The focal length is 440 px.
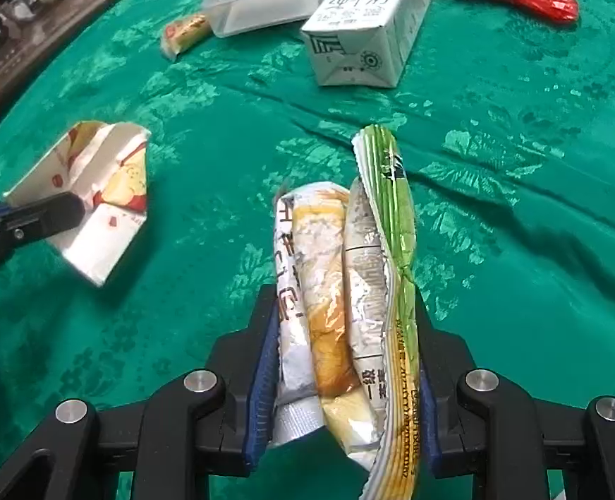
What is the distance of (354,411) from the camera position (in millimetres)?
96

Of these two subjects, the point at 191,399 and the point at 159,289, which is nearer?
the point at 191,399

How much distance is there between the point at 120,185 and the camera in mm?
198

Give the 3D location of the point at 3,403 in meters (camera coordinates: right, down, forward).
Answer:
(-0.171, 0.093, 0.192)

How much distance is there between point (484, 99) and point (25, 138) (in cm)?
42.0

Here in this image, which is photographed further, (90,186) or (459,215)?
(90,186)

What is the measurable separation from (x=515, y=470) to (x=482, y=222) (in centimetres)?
11.2

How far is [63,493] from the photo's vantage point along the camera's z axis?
5.3 cm

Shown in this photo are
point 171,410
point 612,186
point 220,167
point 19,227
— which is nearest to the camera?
point 171,410

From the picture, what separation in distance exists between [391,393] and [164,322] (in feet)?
0.416

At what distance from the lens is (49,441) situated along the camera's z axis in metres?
0.063

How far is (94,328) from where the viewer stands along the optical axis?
7.84 inches

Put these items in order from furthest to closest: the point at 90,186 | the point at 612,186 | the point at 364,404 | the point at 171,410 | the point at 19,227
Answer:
the point at 90,186 > the point at 19,227 > the point at 612,186 > the point at 364,404 > the point at 171,410

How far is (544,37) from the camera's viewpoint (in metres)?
0.201

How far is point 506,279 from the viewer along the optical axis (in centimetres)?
13.9

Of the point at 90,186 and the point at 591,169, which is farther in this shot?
the point at 90,186

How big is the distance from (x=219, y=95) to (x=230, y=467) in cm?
24.3

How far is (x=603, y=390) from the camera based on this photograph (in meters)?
0.108

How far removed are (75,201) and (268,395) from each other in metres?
0.152

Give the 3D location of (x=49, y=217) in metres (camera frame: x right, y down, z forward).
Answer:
(-0.123, -0.011, 0.181)

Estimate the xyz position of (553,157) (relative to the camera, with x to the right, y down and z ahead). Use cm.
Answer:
(9.2, -3.2, 14.2)

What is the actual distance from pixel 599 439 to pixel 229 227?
0.175m

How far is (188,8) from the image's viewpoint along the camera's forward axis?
398mm
